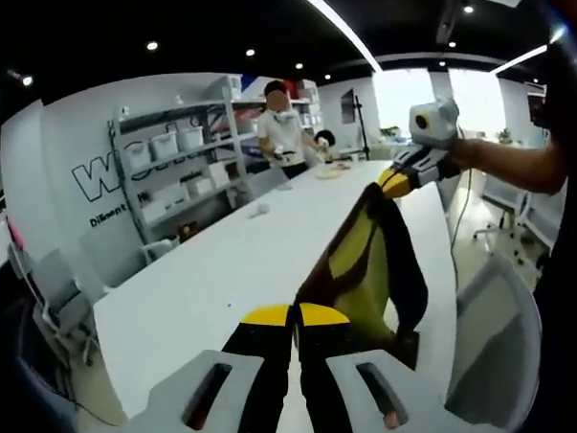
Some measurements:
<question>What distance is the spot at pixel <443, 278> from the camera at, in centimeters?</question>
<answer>About 43.0 cm</answer>
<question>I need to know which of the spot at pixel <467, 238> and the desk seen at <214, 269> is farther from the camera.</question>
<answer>The spot at pixel <467, 238></answer>
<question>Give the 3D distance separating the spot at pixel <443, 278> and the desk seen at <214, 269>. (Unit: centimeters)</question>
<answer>About 78.0 cm</answer>
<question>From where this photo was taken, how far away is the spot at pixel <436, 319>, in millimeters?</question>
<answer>About 331 mm</answer>
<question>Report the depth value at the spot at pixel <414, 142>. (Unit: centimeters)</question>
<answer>About 27.2 cm</answer>
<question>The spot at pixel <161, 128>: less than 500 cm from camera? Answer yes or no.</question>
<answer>Yes</answer>
